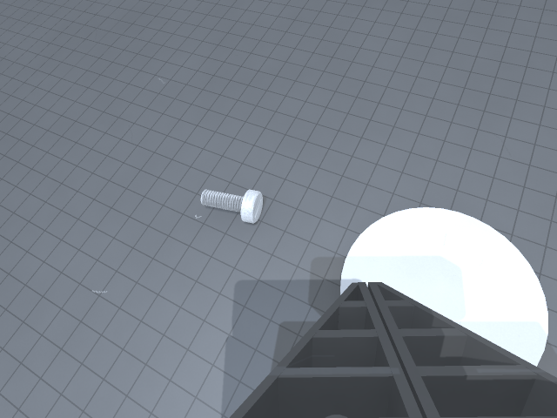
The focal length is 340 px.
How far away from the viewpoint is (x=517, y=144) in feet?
0.672

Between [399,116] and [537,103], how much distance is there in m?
0.085

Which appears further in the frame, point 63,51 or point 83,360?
point 63,51

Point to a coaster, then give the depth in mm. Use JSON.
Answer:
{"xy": [455, 274], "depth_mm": 171}

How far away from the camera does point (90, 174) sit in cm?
23.8

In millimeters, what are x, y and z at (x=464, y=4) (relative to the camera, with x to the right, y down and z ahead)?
(146, -160, 267)

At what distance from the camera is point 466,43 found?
24.8 cm

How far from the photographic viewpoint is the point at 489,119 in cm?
21.6

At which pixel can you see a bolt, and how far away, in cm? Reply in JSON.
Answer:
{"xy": [236, 203], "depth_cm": 19.7}

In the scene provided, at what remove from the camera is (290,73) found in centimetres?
25.8

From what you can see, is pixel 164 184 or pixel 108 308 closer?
pixel 108 308

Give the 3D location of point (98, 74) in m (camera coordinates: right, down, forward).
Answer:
(-0.152, -0.113, 0.287)

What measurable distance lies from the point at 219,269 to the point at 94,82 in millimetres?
205

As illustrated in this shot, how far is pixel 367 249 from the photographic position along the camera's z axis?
0.183m

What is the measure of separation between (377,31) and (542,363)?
0.789 ft

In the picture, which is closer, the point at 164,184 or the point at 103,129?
the point at 164,184

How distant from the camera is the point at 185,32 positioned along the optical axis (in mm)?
298

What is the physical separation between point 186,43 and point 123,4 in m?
0.101

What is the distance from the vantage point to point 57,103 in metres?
0.277
